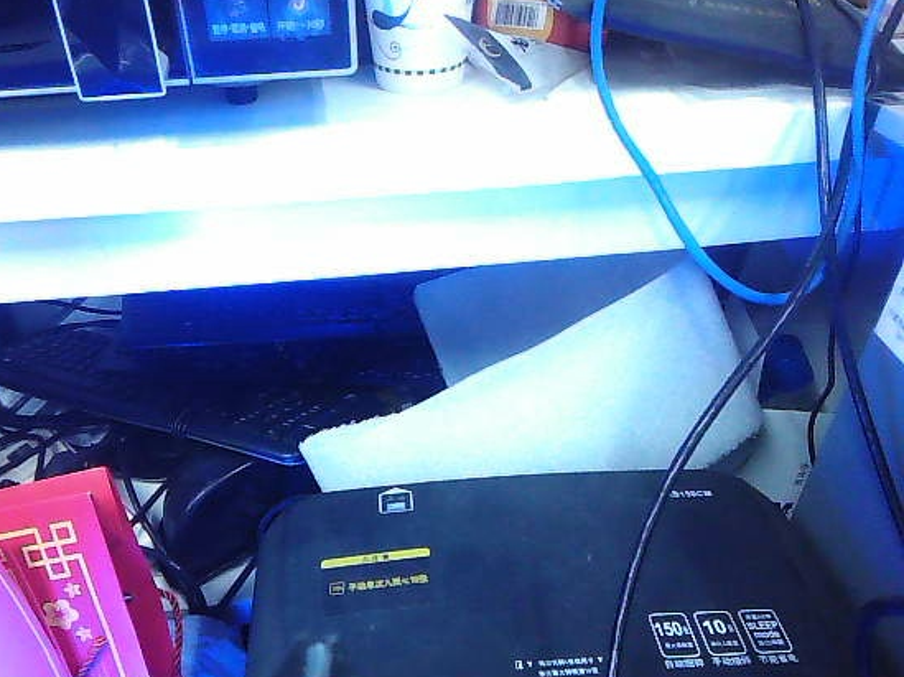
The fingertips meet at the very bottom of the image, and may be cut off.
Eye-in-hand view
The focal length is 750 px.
| up-down alignment to the microwave seen at (97, 22), tool frame | 3.8 cm up. |
| fingertip approach offset of the black shredder seen at (542, 606) | 22.1 cm. |
